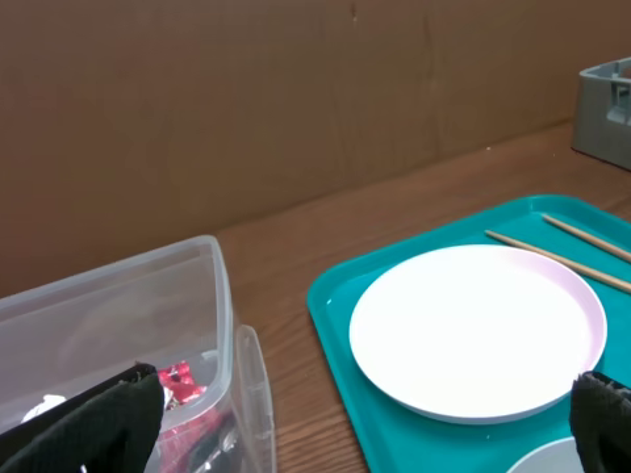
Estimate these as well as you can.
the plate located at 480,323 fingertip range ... 25.9 centimetres
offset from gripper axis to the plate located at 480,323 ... right 8.8 centimetres, down 13.7 centimetres
